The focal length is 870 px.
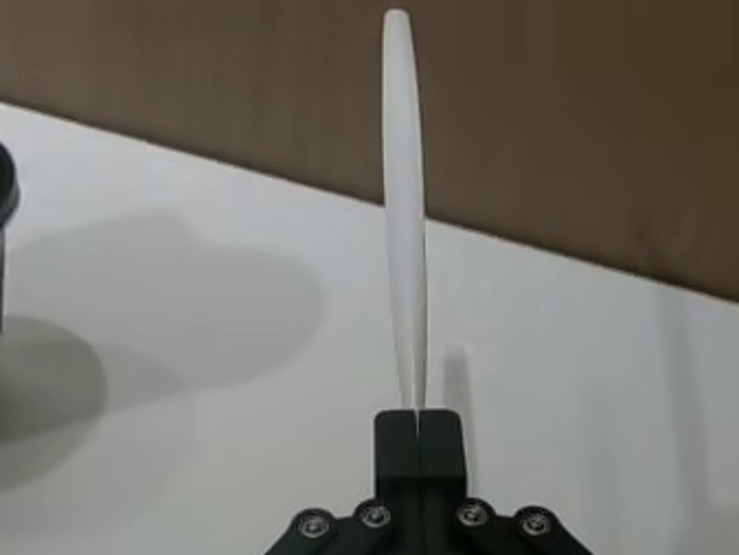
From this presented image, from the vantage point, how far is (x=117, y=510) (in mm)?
256

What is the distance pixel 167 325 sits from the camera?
1.040ft

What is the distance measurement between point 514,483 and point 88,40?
1.069 ft

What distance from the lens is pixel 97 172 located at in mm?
389

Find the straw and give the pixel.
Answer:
(406, 211)

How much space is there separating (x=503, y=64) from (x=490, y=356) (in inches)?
5.99

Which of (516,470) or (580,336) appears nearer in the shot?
(516,470)

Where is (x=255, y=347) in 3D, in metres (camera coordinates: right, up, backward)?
(-0.041, -0.025, -0.314)

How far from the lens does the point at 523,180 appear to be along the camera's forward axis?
0.431m

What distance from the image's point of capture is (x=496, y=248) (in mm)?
376

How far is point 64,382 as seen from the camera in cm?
29.1

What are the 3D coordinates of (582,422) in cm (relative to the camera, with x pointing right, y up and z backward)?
(7.5, -5.1, -30.5)

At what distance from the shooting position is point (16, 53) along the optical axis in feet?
1.545

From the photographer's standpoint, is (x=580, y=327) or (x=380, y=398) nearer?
(x=380, y=398)

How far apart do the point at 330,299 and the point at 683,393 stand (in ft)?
0.450

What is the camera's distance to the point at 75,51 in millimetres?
460

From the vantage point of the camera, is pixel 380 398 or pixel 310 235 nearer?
pixel 380 398

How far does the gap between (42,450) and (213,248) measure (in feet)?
0.376
